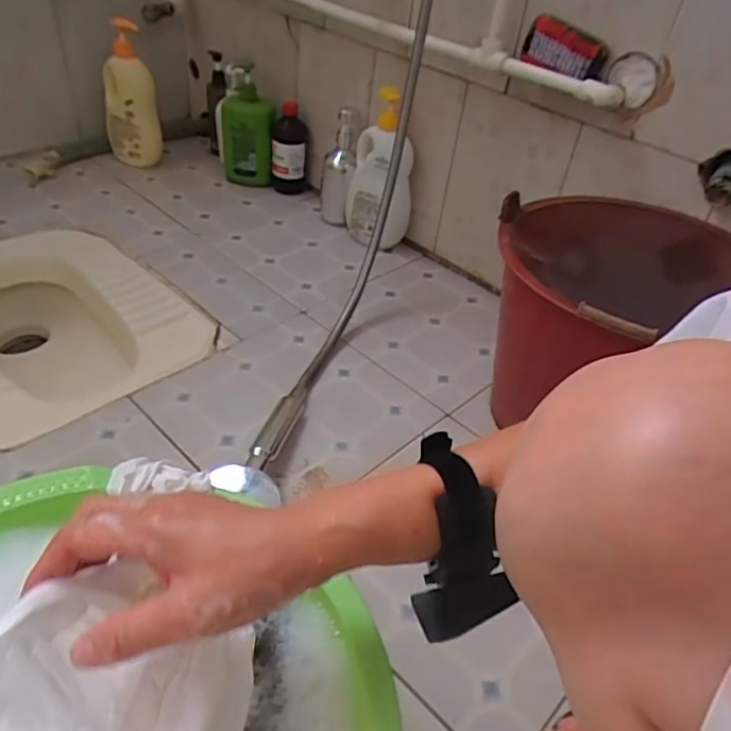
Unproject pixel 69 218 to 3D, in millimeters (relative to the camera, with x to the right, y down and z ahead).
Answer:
(-537, -267, 1098)

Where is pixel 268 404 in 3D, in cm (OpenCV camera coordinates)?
(-13.0, 5.2, 80.7)

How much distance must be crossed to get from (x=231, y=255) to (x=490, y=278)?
45.1 centimetres

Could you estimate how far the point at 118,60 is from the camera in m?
1.13

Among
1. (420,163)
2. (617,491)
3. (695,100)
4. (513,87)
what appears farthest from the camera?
(420,163)

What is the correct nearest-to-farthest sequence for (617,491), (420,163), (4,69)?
(617,491)
(420,163)
(4,69)

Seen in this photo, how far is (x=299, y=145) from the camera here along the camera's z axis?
1.16m

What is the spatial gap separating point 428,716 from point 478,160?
2.545 feet

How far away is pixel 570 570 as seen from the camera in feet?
0.70

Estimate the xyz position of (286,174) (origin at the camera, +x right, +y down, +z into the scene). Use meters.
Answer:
(-0.160, -0.386, 1.223)

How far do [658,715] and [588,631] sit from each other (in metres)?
0.03

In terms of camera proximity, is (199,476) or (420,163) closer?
(199,476)

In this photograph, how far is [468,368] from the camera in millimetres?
903

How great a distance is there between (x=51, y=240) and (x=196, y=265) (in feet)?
0.85

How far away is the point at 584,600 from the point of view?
21.7 cm

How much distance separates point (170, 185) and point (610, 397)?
1176 millimetres

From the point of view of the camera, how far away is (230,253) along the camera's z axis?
105.3 cm

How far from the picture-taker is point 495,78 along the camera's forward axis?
836 millimetres

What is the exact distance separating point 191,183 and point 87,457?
28.16 inches

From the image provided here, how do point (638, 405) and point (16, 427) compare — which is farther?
point (16, 427)

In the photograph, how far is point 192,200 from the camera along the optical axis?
46.42 inches

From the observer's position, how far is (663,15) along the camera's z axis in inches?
29.29

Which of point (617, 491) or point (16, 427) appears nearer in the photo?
point (617, 491)
